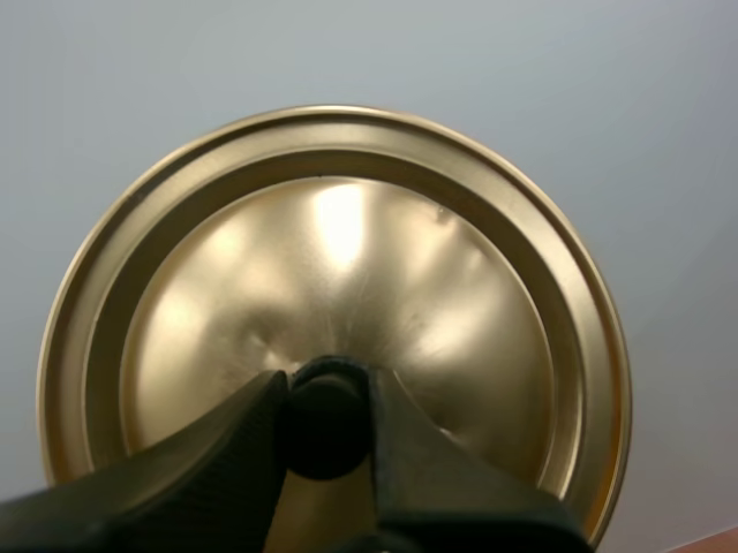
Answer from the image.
**What's the 3D distance the spot at pixel [661, 43] to the spot at pixel [650, 175] in m? Round it.**
around 0.12 m

**distance the spot at pixel [656, 199] and the spot at pixel [324, 82]
I need it in m. Round it.**
around 0.34 m

**What distance is the spot at pixel [650, 175] from the camera at in m? Round it.**
around 0.43 m

**What's the range from the camera to the spot at pixel [687, 480] in m? Round it.**
around 0.52 m

**What's the depth of the spot at pixel [324, 82] in this frame in m? Round it.**
around 0.39 m

**Report the depth value at the spot at pixel [17, 403]. I need it in m. Round it.**
around 0.42 m

**The spot at pixel [661, 43] is how far from the camera in m? Round it.**
around 0.40 m

